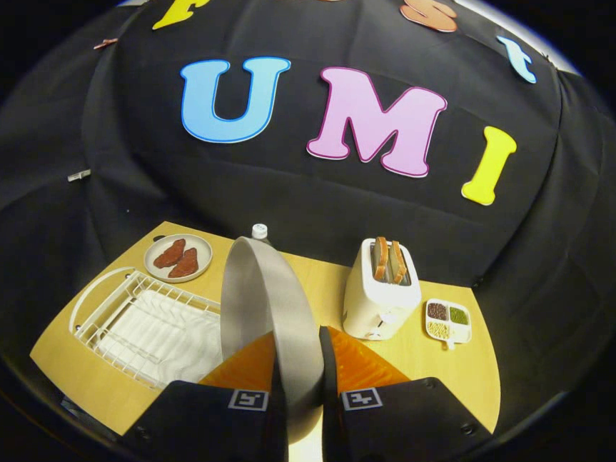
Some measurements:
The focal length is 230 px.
I'd like the distance from the camera to the point at (148, 320). Roughly is fine. Say it as you would aloud.
Answer: thirty-eight centimetres
Is the point at (492, 151) out past 100 centimetres from the camera? Return a boolean.
Answer: false
What is the distance between the camera and the point at (380, 81)? Roughly is fine. Say it as you would aloud.
Answer: forty-eight centimetres
Can you tell how much farther the camera is from the point at (449, 325) than from the point at (360, 298)? Roughly is fine. Say it as you would aloud.
Answer: six centimetres
Find the distance between the point at (492, 151) and the point at (449, 325). Roughly is fine. Say it as you would aloud.
Answer: sixty-two centimetres
How far back from the lens is the point at (289, 238)? Roughly is fine. Say it as you would aloud.
Answer: seventy-six centimetres
How far are the point at (360, 298) and the point at (289, 238) from each other? Roughly is fine. Say it as you would aloud.
Answer: forty centimetres
Find the distance between the point at (495, 220) and the camera. Roughly is fine. Say it as you would aloud.
Answer: sixty-six centimetres
